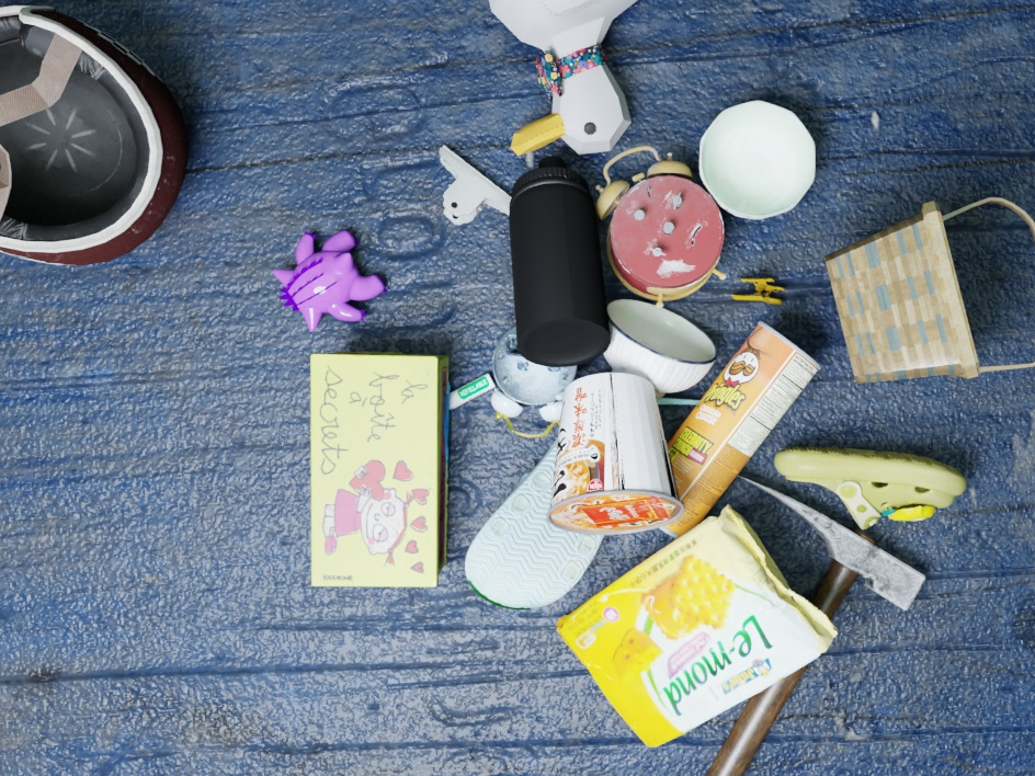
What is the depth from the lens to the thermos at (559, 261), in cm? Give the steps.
Opposite edges: (551, 156), (564, 365)
Actual size parallel to the image plane: about 20.0 cm
Size in pixels = sqrt((564 - 551)^2 + (365 - 156)^2) = 209 px
Focal length: about 1010 px
Depth = focal length * actual size / size in pixels = 1010 * 20.0 / 209 = 96.7 cm
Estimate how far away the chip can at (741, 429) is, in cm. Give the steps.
Opposite edges: (800, 348), (662, 528)
Actual size parallel to the image plane: about 22.1 cm
Size in pixels = sqrt((800 - 662)^2 + (528 - 348)^2) = 227 px
Depth = focal length * actual size / size in pixels = 1010 * 22.1 / 227 = 98.3 cm
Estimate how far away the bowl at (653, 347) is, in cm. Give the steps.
Opposite edges: (607, 308), (713, 364)
Actual size parallel to the image plane: about 11.8 cm
Size in pixels = sqrt((713 - 607)^2 + (364 - 308)^2) = 120 px
Depth = focal length * actual size / size in pixels = 1010 * 11.8 / 120 = 99.3 cm
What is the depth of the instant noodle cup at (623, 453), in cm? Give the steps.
Opposite edges: (615, 372), (615, 534)
Actual size parallel to the image plane: about 14.9 cm
Size in pixels = 534 - 372 = 162 px
Depth = focal length * actual size / size in pixels = 1010 * 14.9 / 162 = 92.9 cm
